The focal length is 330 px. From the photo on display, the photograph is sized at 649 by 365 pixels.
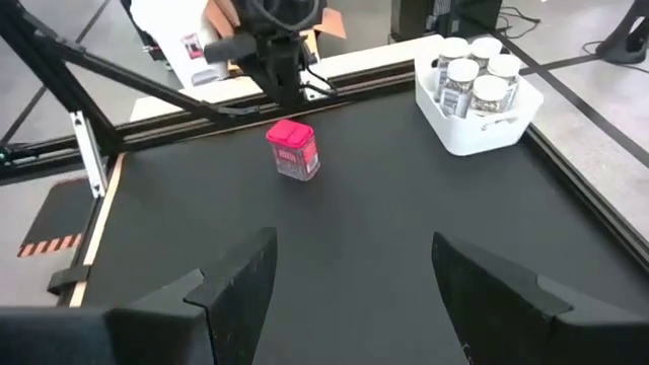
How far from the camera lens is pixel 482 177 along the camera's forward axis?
1.653 ft

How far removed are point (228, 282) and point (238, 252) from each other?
1.6cm

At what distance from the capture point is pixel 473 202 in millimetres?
478

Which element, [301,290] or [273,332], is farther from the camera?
[301,290]

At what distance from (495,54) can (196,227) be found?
54.5 centimetres

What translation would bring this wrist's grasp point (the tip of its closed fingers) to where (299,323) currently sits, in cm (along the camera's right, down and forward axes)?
(-4.3, 15.0, 28.6)

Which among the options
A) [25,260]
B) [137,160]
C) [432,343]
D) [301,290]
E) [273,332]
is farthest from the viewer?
[137,160]

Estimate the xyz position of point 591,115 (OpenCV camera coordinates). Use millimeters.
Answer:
(1410, -366, 1732)

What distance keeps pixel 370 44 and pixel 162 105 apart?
2.079 m

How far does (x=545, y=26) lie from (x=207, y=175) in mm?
2785

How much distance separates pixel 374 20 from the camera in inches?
107.93

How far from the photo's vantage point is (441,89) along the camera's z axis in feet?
1.828

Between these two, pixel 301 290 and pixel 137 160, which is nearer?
pixel 301 290

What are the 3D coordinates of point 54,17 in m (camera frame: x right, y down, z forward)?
(-3.015, -1.839, 3.607)

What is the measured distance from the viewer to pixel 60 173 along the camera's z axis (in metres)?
0.639

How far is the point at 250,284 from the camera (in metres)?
0.079

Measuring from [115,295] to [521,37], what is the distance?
278.8cm

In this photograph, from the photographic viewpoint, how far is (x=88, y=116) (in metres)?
0.589

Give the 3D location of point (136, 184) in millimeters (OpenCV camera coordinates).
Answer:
(-343, 0, 588)

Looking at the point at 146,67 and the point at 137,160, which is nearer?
the point at 137,160

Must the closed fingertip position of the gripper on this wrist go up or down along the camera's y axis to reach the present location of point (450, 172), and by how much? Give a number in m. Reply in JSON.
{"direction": "up", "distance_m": 0.036}

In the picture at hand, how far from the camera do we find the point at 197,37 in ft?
6.892

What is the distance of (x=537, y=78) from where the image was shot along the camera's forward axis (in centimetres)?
198.8

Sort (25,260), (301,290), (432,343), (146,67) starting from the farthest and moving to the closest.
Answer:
(146,67) → (25,260) → (301,290) → (432,343)

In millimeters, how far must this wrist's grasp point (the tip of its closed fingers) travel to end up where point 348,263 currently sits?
342

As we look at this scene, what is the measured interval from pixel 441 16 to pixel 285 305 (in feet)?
7.191

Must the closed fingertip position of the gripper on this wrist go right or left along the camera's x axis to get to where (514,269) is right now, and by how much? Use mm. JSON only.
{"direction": "right", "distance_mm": 32}
